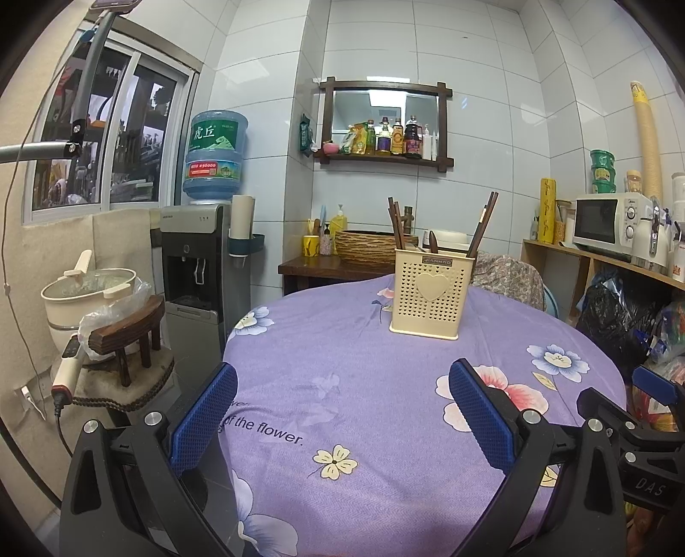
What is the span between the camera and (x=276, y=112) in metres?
0.97

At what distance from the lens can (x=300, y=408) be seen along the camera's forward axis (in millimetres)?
265

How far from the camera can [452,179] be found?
1.29 meters

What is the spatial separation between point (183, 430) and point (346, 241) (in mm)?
1045

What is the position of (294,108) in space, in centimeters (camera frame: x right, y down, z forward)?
(-22.2, -81.9, 98.8)

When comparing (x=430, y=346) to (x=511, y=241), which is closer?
(x=430, y=346)

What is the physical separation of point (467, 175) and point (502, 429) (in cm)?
152.6

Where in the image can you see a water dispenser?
(200,258)

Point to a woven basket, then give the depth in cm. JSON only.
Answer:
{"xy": [369, 246], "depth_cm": 103.0}

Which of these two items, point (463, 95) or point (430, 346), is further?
point (463, 95)

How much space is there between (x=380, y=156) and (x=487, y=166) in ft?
2.08

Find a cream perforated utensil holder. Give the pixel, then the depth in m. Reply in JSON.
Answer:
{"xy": [430, 291], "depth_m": 0.441}

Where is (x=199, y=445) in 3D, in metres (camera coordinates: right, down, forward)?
(-0.049, 0.054, 0.068)

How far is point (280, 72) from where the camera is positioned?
2.999 feet

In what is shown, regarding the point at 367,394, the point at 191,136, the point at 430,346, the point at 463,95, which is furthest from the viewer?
the point at 463,95

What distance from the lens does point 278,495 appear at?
159mm

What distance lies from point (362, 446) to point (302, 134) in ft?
4.12

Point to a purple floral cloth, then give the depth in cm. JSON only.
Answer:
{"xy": [363, 385], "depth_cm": 31.8}

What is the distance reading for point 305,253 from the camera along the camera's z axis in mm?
1334

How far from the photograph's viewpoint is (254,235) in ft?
3.47

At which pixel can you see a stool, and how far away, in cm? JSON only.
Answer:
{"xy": [127, 330], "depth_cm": 35.5}

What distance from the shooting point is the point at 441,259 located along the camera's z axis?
421 millimetres
